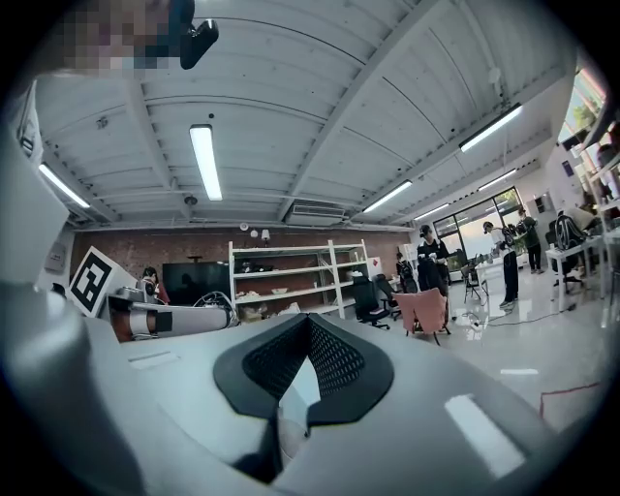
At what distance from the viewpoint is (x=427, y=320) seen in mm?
1417

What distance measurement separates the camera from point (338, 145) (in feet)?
5.978

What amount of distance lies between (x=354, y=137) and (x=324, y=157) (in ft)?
1.751

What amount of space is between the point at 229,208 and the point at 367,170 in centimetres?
300.6

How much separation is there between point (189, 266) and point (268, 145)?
2.421 meters

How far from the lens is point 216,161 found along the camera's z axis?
1.699 metres

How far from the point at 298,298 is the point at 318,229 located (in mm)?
1914

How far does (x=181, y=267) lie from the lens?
2117 mm

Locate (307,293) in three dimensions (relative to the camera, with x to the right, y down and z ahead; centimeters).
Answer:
(-5.4, 94.8, 275.7)

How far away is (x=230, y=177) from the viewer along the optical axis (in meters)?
2.078

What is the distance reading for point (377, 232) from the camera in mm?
5052

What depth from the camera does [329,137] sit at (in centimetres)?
143.3

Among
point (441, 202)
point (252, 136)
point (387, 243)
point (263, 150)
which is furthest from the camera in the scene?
point (387, 243)

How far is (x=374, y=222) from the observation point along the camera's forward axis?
16.734 ft

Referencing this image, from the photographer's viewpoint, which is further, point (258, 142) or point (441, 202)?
point (441, 202)

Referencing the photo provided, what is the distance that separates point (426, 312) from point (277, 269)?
2796mm

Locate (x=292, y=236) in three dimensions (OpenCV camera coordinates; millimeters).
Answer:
(-454, -187, 3599)

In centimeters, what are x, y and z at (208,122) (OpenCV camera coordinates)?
(-113.2, -136.0, 114.4)

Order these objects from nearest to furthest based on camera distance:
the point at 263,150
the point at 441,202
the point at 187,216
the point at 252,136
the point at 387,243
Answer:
the point at 252,136, the point at 263,150, the point at 187,216, the point at 441,202, the point at 387,243

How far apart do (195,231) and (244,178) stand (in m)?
1.703

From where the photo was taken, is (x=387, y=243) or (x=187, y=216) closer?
(x=187, y=216)

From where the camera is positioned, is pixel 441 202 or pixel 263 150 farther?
pixel 441 202

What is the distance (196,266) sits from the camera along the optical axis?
2240 mm
